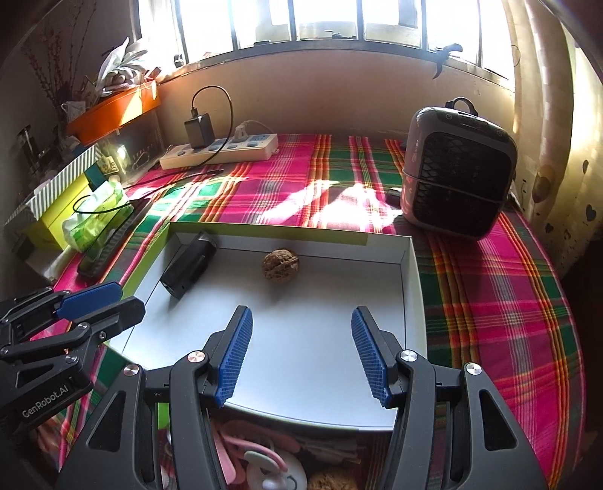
> Give an estimate of the distance between point <350, 360> and point <347, 108>. Use centimeters. Digits only.
47.4
> Estimate the distance from the camera to point <238, 228>. Use centimeters. Digits only.
20.8
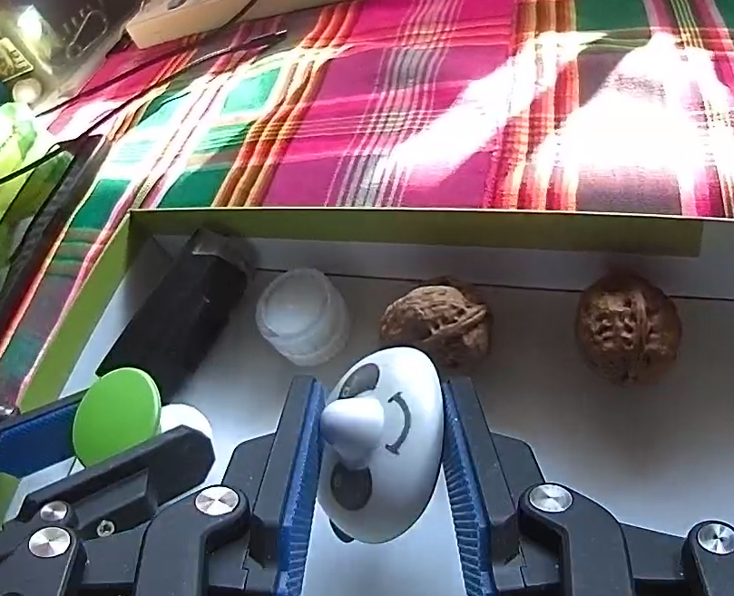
> Give an estimate of the distance between point <62, 307> and point <76, 40>. Use centimeters. Digits only.
36.7
> Estimate the distance from the camera to point <277, 106>. Use centimeters. Digits only.
27.3
